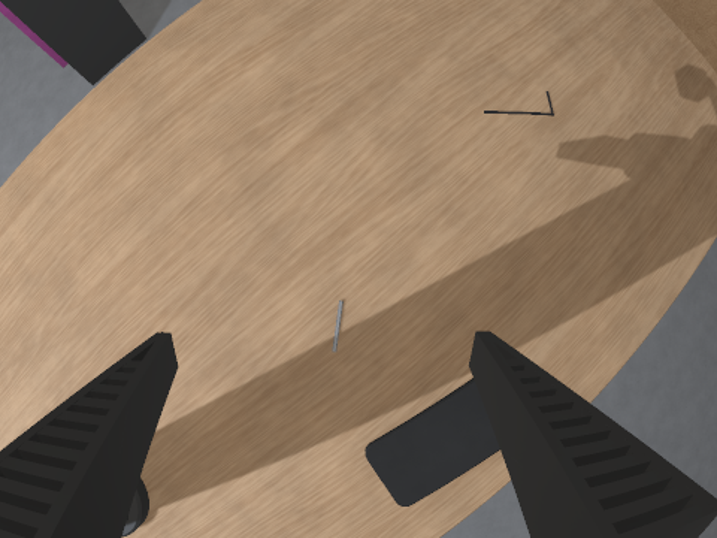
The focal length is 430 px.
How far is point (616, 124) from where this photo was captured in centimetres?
38.9

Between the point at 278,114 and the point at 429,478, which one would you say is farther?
the point at 278,114

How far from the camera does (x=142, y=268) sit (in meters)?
0.368

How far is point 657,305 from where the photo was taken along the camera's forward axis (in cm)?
37.0

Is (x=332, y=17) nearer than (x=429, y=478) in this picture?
No

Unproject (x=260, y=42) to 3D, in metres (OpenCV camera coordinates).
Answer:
(-0.098, -0.232, 0.393)

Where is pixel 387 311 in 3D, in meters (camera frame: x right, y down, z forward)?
(0.025, 0.036, 0.367)

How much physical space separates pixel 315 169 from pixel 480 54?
210mm

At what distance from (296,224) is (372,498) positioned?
254mm

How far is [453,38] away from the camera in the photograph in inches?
15.57

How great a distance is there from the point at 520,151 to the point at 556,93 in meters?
0.087

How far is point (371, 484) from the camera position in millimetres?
351

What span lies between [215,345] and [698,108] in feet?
2.009

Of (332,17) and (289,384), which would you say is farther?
(332,17)

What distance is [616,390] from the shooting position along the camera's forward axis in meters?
1.075

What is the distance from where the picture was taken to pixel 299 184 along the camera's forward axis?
1.237ft

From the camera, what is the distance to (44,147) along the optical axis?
1.247 feet
